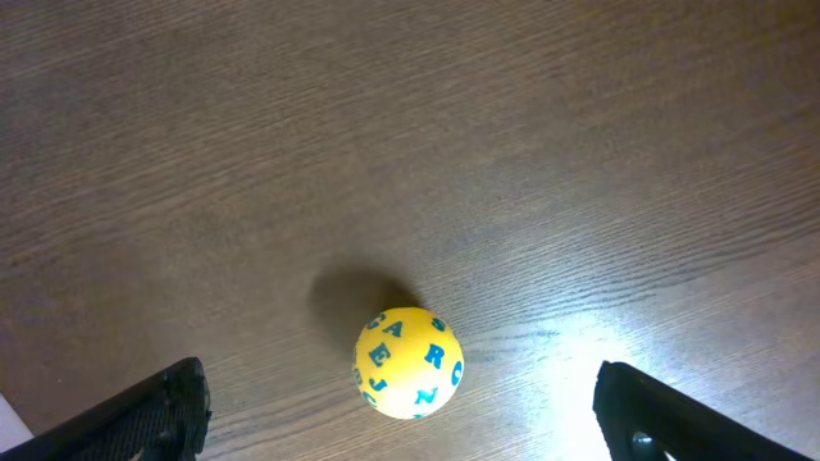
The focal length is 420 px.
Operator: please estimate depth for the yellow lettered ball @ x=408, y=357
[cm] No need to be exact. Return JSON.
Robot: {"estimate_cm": 23}
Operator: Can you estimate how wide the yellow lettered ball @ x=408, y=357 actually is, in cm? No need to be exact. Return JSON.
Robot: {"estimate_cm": 6}
